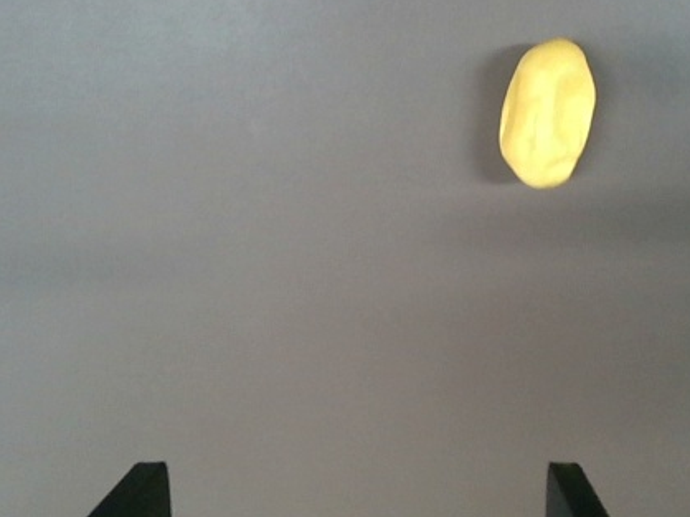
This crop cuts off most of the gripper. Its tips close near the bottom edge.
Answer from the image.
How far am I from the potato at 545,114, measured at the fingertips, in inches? 10.9
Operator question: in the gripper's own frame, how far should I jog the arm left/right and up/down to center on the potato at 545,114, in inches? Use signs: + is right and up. 3.8, 5.1
